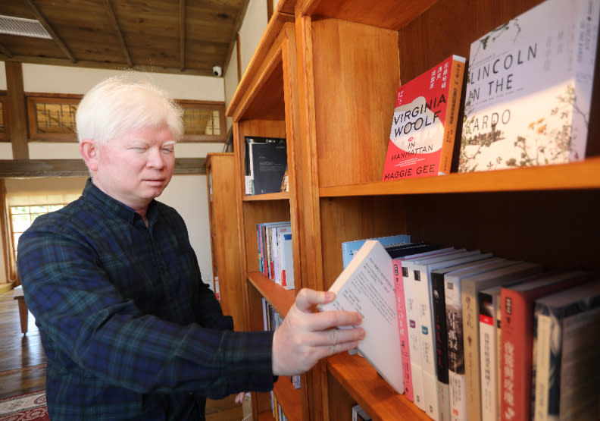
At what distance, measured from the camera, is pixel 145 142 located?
2.78 ft

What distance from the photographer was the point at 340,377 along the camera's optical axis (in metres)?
0.73

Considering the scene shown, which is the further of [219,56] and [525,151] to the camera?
[219,56]

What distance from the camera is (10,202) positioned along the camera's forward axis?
24.8 ft

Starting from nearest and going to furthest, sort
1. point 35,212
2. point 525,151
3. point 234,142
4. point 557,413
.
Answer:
1. point 557,413
2. point 525,151
3. point 234,142
4. point 35,212

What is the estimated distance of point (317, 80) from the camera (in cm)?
76

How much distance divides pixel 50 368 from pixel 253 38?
2597 millimetres

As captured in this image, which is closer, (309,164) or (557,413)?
(557,413)

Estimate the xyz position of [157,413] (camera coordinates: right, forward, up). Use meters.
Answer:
(-0.41, 0.84, -0.58)

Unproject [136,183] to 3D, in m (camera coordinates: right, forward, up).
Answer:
(-0.49, 0.87, 0.08)

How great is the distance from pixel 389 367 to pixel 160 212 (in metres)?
0.94

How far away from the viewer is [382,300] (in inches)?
23.0

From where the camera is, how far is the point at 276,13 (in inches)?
31.7

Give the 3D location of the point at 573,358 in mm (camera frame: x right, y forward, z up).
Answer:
(341, 366, -184)

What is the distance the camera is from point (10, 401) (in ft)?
7.90

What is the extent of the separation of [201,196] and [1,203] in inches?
206

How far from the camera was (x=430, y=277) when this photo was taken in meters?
0.54

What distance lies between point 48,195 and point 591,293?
10200mm

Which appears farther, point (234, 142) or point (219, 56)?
point (219, 56)

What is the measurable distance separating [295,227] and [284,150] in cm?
83

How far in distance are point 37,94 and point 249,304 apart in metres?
4.55

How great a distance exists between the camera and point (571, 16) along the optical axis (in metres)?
0.41

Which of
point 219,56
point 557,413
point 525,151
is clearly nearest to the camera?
point 557,413
